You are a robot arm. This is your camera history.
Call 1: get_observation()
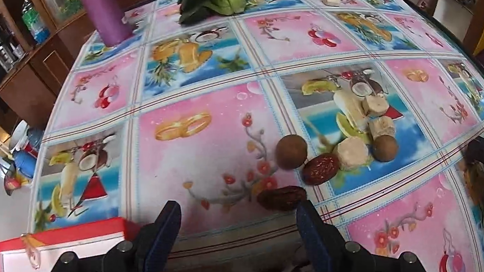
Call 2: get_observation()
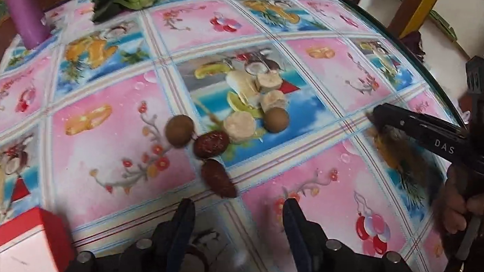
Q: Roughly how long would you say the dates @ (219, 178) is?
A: 1.2 inches
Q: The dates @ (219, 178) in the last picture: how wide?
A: 0.7 inches
